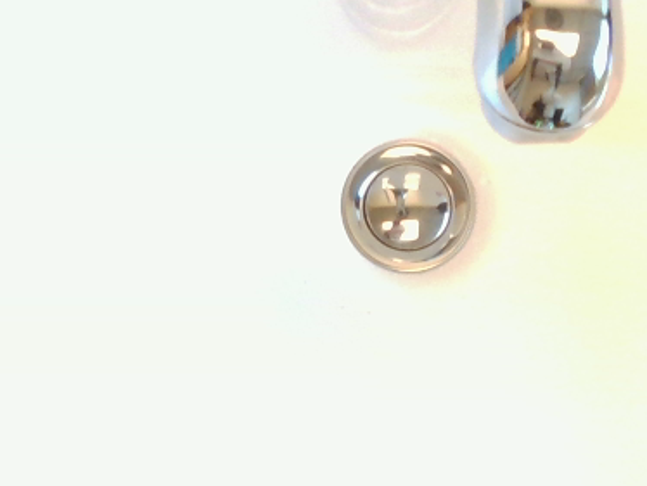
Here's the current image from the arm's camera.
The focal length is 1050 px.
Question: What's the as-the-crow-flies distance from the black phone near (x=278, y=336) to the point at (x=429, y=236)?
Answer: The camera can't see the black phone from here.

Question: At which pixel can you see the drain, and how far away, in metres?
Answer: (x=412, y=204), 0.513 m

